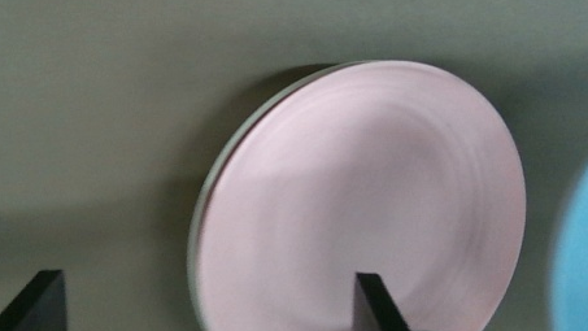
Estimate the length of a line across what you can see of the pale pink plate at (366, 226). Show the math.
True size ~ 19.7 cm
Edge pixels: (194, 306), (516, 148)
Size in the image = sqrt((516 - 194)**2 + (306 - 148)**2) = 359 px
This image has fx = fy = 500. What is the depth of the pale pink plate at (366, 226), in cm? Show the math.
Distance = focal length * true size / size in the image = 500 * 19.7 / 359 = 27.4 cm
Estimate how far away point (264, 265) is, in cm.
27.1
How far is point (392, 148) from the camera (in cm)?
28.1
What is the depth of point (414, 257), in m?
0.300
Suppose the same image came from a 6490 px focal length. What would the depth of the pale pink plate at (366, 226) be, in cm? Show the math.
Distance = focal length * true size / size in the image = 6490 * 19.7 / 359 = 356.1 cm
